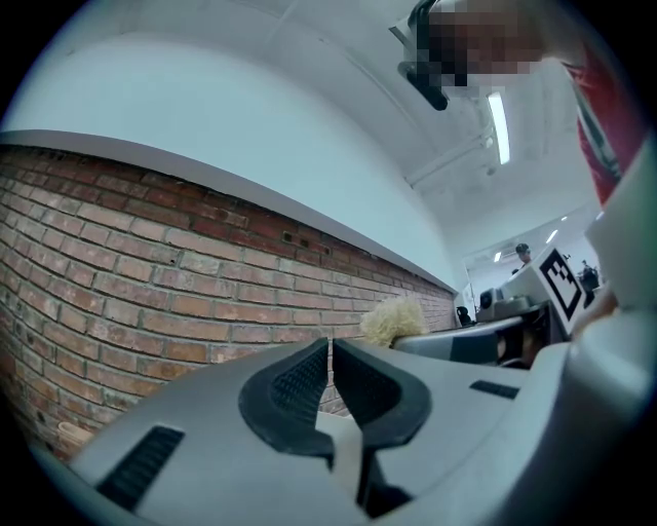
[INFO] closer: the surface at column 455, row 228 or the surface at column 364, row 403: The surface at column 364, row 403.
[INFO] the surface at column 316, row 167 distance from lens: 63 centimetres.
[INFO] lens-to-surface at column 336, row 227 distance: 65 centimetres.
[INFO] Euclidean the surface at column 364, row 403–the surface at column 359, row 143: 166 centimetres.
[INFO] direct distance the surface at column 430, row 238–the surface at column 246, row 173: 202 centimetres.
[INFO] closest between the surface at column 430, row 238 and the surface at column 246, row 173: The surface at column 246, row 173.
